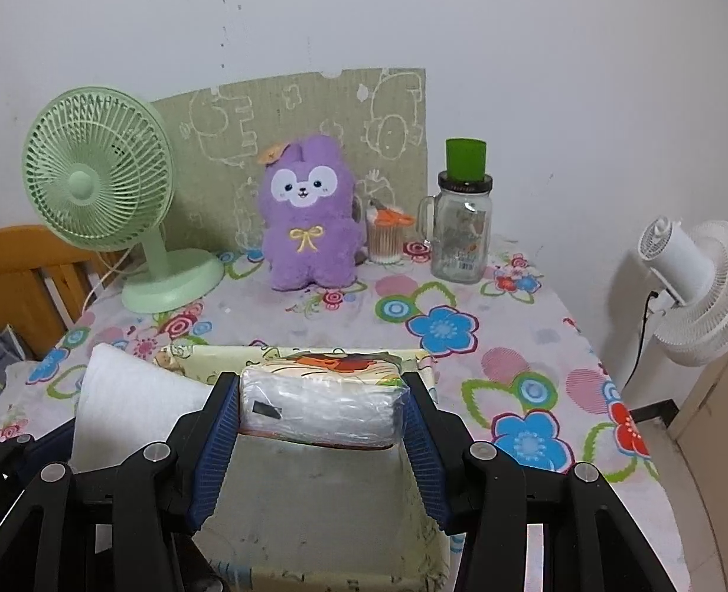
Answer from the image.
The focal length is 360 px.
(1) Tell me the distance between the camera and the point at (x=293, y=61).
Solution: 44.8 centimetres
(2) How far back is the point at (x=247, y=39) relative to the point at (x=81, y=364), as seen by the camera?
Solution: 6.5 centimetres
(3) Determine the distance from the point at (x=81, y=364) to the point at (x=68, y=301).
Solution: 41.1 centimetres
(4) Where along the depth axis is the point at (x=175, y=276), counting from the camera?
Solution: 49.2 centimetres
